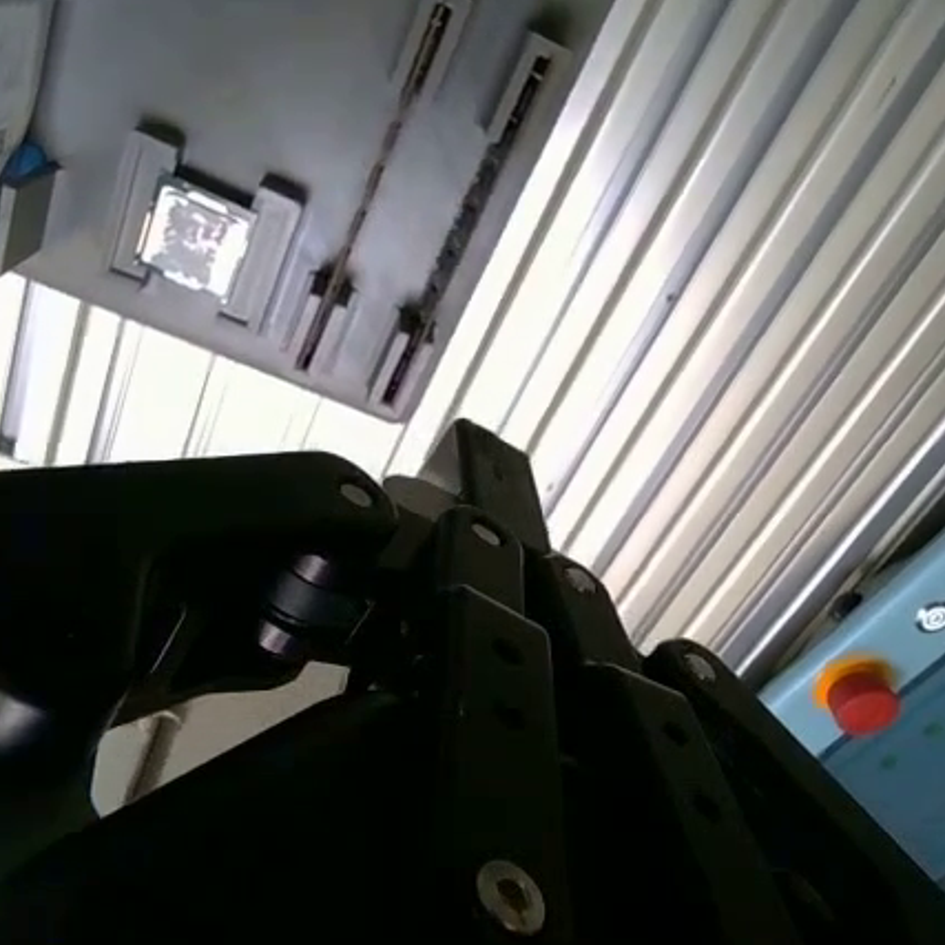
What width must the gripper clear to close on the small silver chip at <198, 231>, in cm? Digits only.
3.7
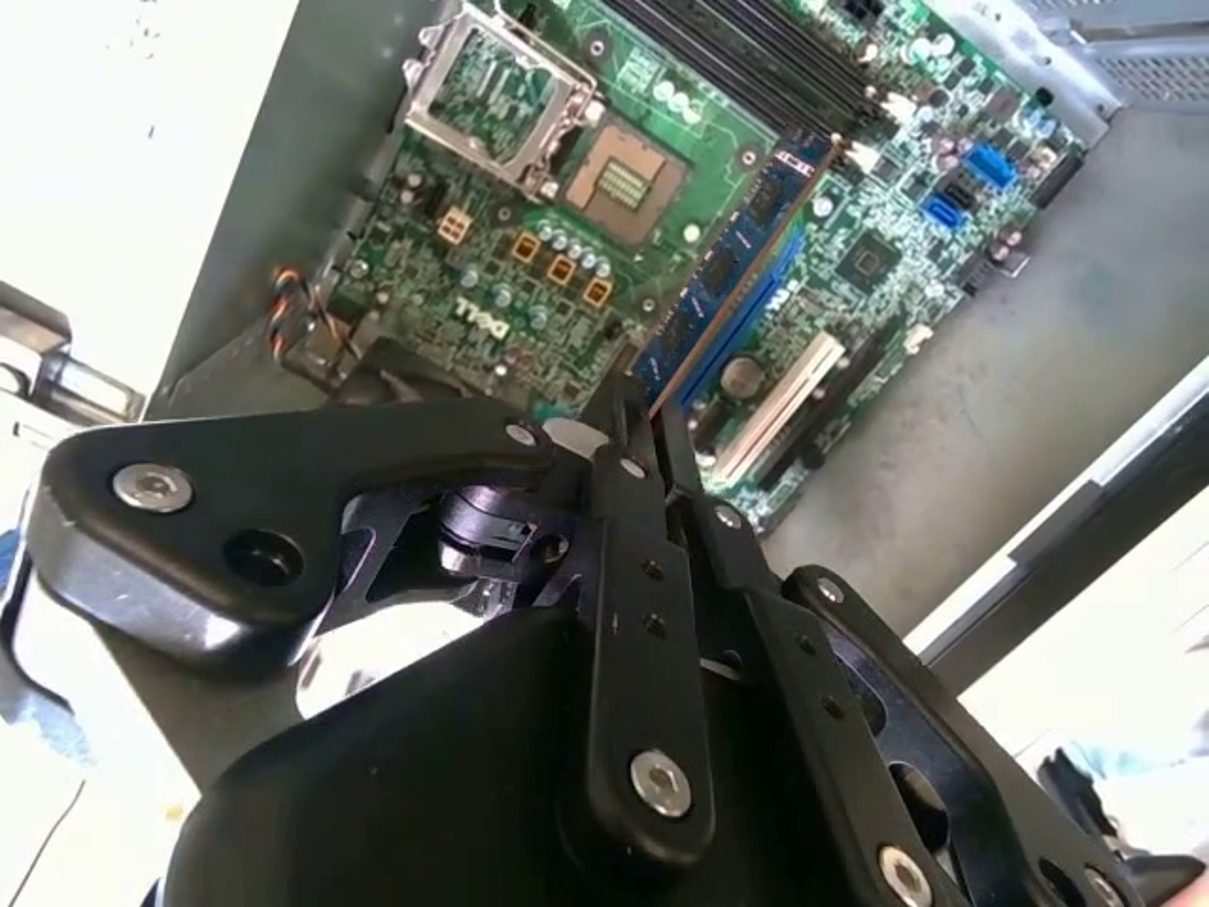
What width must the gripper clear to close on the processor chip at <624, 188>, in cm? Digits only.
4.0
